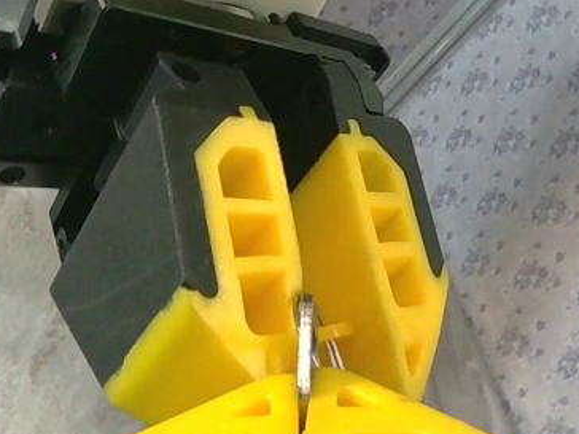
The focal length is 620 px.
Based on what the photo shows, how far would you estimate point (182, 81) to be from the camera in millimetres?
114

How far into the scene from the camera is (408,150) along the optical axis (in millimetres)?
149

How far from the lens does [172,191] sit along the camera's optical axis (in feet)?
0.330

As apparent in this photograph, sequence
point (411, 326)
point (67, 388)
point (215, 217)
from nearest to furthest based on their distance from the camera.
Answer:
point (215, 217) < point (411, 326) < point (67, 388)

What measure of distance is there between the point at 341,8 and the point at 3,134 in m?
0.790

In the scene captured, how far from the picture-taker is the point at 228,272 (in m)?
0.101

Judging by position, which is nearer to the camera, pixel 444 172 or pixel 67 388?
pixel 67 388

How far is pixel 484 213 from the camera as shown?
862 millimetres

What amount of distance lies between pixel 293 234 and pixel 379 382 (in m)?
0.035

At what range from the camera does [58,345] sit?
1.646 ft

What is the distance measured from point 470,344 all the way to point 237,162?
757 mm

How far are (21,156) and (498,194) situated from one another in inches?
31.03

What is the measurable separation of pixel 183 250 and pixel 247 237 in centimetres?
1.7

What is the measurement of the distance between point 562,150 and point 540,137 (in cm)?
3.9

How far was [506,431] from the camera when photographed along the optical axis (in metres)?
0.756

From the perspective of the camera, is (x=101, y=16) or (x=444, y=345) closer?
(x=101, y=16)

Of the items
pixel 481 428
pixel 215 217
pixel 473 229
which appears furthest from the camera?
pixel 473 229

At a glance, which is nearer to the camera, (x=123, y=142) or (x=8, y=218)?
(x=123, y=142)

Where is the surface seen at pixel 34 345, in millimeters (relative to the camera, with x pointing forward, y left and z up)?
(491, 199, -100)

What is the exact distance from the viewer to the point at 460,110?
919 mm

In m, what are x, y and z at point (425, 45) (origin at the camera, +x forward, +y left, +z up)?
(0.948, -0.212, 0.268)

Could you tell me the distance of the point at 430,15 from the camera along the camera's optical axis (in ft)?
2.970

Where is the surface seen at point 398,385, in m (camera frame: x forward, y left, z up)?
(0.120, -0.021, -0.032)
